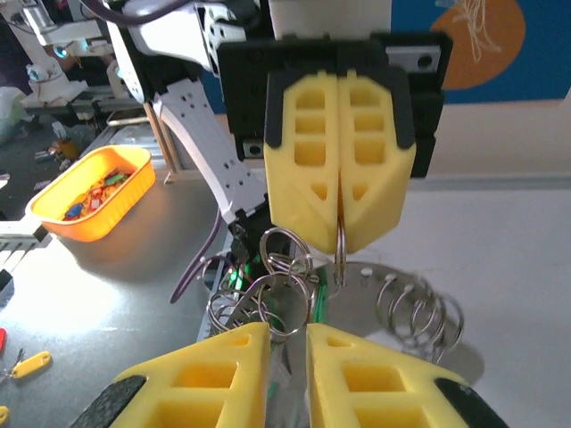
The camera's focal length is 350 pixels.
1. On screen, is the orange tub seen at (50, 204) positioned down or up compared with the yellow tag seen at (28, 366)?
Up.
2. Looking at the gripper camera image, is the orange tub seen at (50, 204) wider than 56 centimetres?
No.
